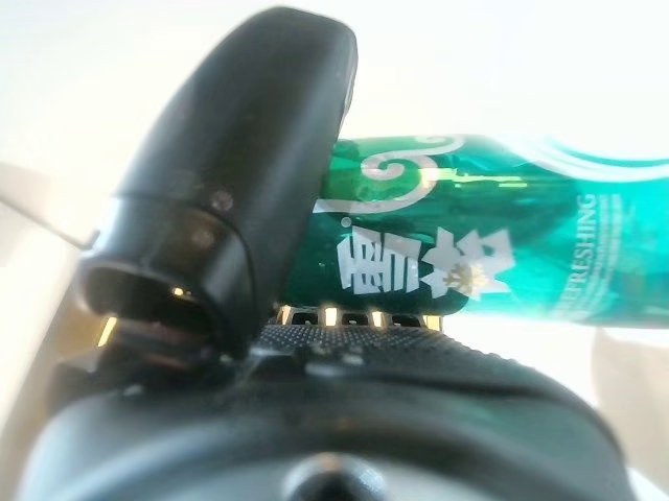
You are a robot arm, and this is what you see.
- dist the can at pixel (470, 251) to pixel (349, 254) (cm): 3.2
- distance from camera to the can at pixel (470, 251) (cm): 8.4
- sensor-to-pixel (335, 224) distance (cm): 8.4
